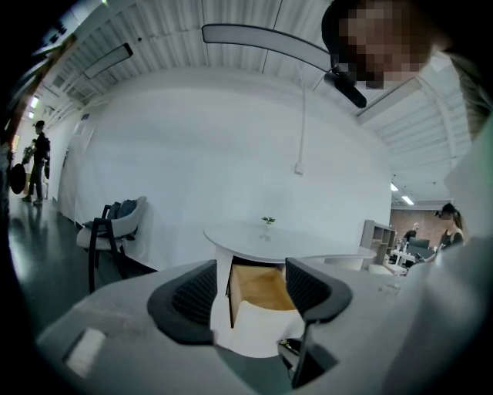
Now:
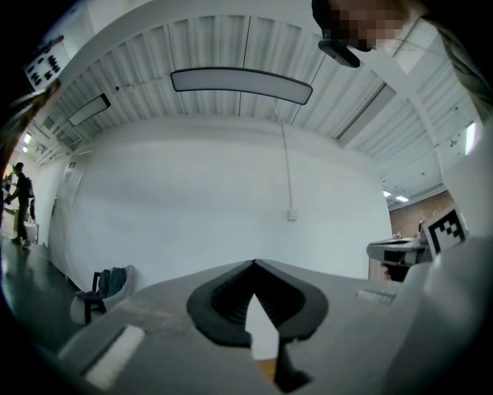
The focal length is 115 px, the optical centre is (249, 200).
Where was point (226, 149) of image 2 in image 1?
[246, 101]
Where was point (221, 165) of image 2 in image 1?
[240, 114]
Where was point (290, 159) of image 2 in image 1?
[306, 120]
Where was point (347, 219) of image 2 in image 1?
[349, 189]
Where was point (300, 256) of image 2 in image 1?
[300, 208]
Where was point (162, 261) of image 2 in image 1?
[174, 194]
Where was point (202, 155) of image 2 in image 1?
[222, 103]
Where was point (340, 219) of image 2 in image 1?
[343, 187]
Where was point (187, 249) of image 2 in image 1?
[199, 183]
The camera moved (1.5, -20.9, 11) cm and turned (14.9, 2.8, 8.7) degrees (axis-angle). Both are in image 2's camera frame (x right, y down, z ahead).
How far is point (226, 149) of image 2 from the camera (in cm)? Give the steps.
Same point in image 1: (246, 101)
Lens distortion: too large to triangulate
Depth ≈ 109.0 cm
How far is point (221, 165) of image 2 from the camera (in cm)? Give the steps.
Same point in image 1: (240, 114)
Lens distortion: too large to triangulate
Depth ≈ 102.6 cm
